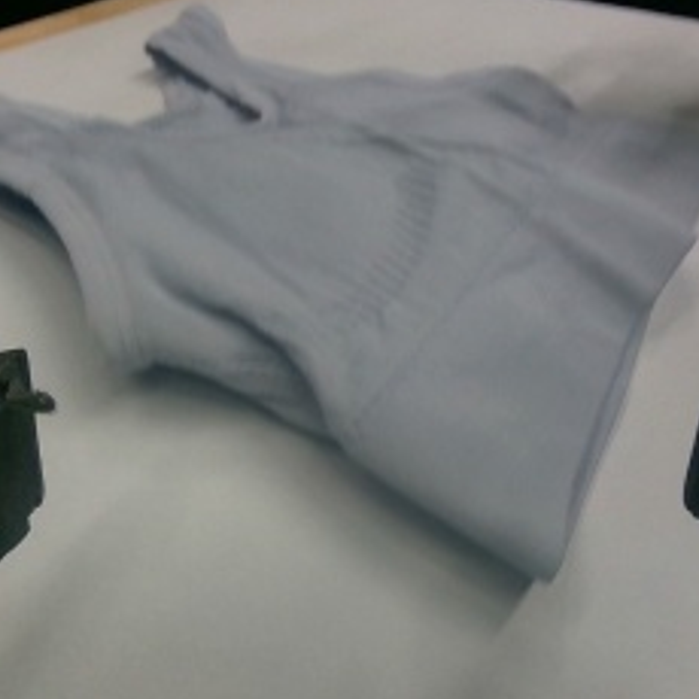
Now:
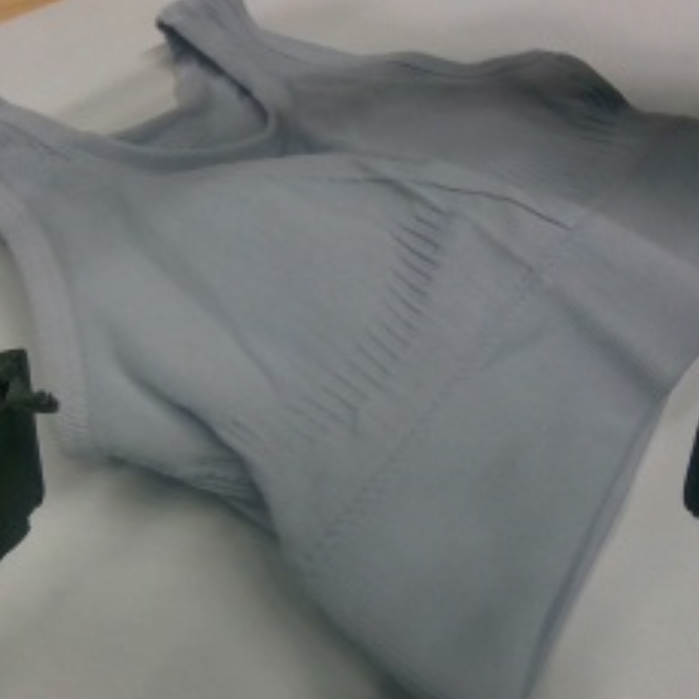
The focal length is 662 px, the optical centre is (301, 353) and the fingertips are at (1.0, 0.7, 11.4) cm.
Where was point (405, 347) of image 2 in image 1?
[417, 266]
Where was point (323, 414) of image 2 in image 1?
[352, 314]
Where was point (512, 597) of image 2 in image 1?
[541, 461]
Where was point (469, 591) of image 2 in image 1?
[503, 453]
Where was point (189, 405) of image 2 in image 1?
[229, 305]
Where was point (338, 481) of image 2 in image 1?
[374, 364]
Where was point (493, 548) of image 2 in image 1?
[518, 422]
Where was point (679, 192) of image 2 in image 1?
[632, 165]
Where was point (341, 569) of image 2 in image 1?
[388, 431]
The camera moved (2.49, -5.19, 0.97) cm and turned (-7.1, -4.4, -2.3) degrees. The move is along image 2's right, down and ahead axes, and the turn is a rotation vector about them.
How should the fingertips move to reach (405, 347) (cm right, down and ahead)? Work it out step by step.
Same point in image 1: (417, 266)
Lens distortion: small
Corrected for the turn = (417, 266) rotated by (7.1, 4.4, 2.3) degrees = (479, 184)
Shift in y = 184 - 347 = -163 px
Pixels from centre = 184 - 353 = -169 px
Depth = (focal length · move down - pixels from centre · move ahead) / shift = (662 · (-5.19) - (-169) · 0.97) / (-163) = (-3435.78 - (-163.93)) / (-163) = -3271.85 / (-163) = 20.1 cm
Right of the camera = (x - centre x) · depth / focal length = (405 - 301) · 20.1 / 662 = 3.2 cm
Down from the camera = (y - centre y) · depth / focal length = (347 - 353) · 20.1 / 662 = -0.2 cm
From the fingertips = (right, down, depth) - fingertips = (3.2, -0.2, 20.1) - (1.0, 0.7, 11.4) = (2.2, -0.9, 8.7) cm
Between the fingers? no
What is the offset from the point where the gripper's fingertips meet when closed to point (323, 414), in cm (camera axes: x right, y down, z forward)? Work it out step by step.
Same point in image 1: (352, 314)
Lens distortion: small
Corrected for the turn = (352, 314) rotated by (7.1, 4.4, 2.3) degrees = (408, 233)
Shift in y = 233 - 414 = -181 px
Pixels from centre = 233 - 353 = -120 px
Depth = (focal length · move down - pixels from centre · move ahead) / shift = (662 · (-5.19) - (-120) · 0.97) / (-181) = (-3435.78 - (-116.4)) / (-181) = -3319.38 / (-181) = 18.3 cm
Right of the camera = (x - centre x) · depth / focal length = (323 - 301) · 18.3 / 662 = 0.6 cm
Down from the camera = (y - centre y) · depth / focal length = (414 - 353) · 18.3 / 662 = 1.7 cm
From the fingertips = (right, down, depth) - fingertips = (0.6, 1.7, 18.3) - (1.0, 0.7, 11.4) = (-0.4, 1.0, 6.9) cm
Between the fingers? no
